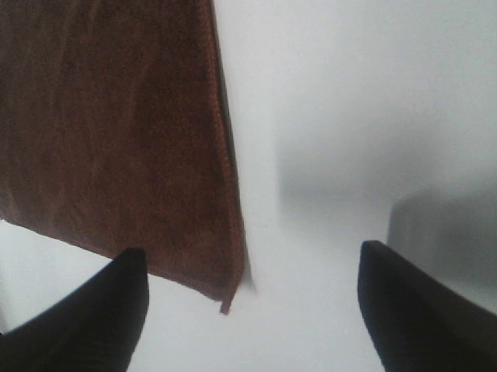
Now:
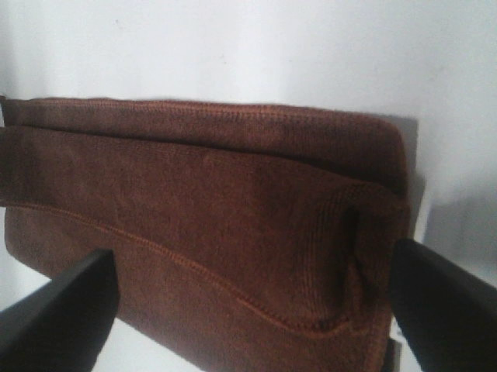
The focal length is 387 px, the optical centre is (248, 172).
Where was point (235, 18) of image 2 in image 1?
out of view
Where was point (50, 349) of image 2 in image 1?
on the gripper
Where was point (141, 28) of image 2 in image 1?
out of view
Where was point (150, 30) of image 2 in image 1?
out of view
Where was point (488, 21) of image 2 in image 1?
out of view
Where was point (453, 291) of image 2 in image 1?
on the gripper
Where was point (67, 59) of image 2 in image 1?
out of view
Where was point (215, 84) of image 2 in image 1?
out of view
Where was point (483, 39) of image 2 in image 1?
out of view
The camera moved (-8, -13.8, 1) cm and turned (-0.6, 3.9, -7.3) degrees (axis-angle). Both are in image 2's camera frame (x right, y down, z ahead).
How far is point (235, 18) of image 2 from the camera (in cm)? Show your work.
Same point in image 1: out of view, so can't triangulate
Depth by eye: about 17.2 cm
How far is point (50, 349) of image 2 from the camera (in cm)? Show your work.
Same point in image 1: it moves with the camera, so can't triangulate
Depth by eye: about 8.3 cm
